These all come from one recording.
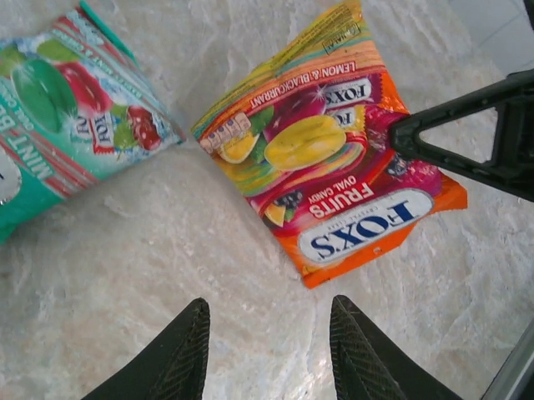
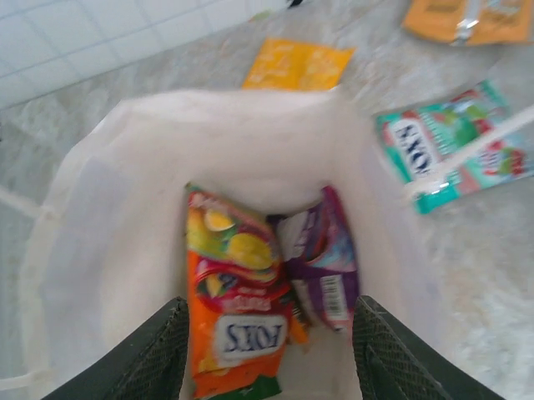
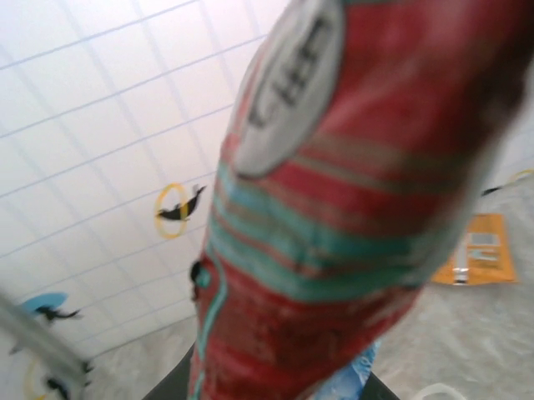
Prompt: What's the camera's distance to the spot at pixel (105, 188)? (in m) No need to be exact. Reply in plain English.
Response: Depth: 0.50 m.

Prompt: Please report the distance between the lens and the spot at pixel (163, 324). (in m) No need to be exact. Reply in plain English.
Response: The spot at pixel (163, 324) sits about 0.68 m away.

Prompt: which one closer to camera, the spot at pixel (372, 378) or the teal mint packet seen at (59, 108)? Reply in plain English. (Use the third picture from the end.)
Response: I'd say the spot at pixel (372, 378).

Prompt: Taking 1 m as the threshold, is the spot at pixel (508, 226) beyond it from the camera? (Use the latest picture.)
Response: no

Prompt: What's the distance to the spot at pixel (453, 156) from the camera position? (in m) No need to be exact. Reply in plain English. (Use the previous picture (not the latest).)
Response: 0.38 m, roughly.

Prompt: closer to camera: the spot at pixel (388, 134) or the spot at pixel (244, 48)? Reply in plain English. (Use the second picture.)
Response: It's the spot at pixel (388, 134).

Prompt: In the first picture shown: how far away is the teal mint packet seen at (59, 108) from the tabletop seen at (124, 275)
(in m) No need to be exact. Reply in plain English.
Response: Just about 0.12 m.

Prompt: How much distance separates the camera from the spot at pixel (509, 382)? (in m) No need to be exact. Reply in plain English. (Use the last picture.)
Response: That's 0.43 m.

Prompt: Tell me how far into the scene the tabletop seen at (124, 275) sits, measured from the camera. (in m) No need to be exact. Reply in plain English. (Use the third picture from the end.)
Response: Approximately 0.23 m.

